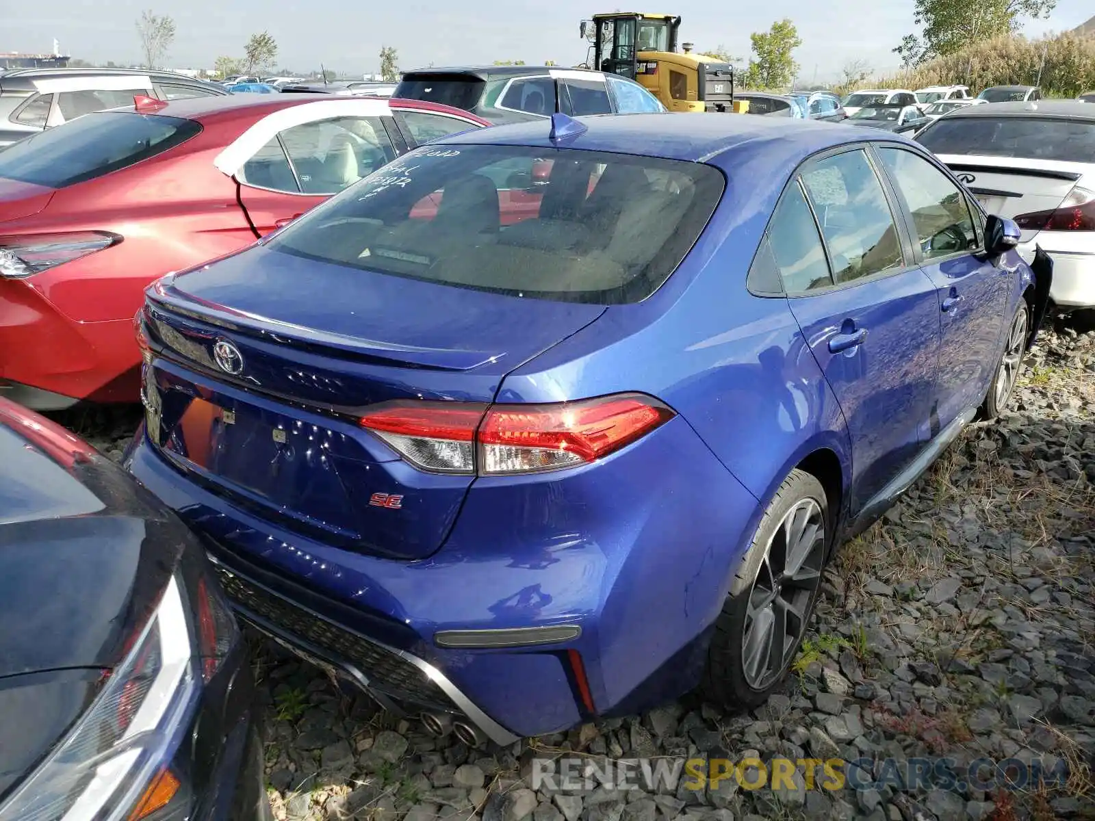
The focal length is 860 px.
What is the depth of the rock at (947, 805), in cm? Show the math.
Opposite edges: (925, 804), (965, 804)
Real size ~ 10.2 cm
Apparent size = 965 - 925 = 40 px
Distance from the camera = focal length * real size / apparent size = 860 * 10.2 / 40 = 219.3 cm
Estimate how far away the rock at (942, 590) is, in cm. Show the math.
Opposite edges: (925, 599), (960, 580)
Real size ~ 14.6 cm
Apparent size = sqrt((960 - 925)**2 + (599 - 580)**2) = 40 px
Distance from the camera = focal length * real size / apparent size = 860 * 14.6 / 40 = 313.9 cm
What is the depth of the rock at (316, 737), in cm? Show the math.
Opposite edges: (294, 742), (336, 735)
Real size ~ 11.7 cm
Apparent size = sqrt((336 - 294)**2 + (742 - 735)**2) = 43 px
Distance from the camera = focal length * real size / apparent size = 860 * 11.7 / 43 = 234.0 cm
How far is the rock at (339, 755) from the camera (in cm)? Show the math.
Opposite edges: (320, 755), (353, 755)
Real size ~ 8.7 cm
Apparent size = 353 - 320 = 33 px
Distance from the camera = focal length * real size / apparent size = 860 * 8.7 / 33 = 226.7 cm
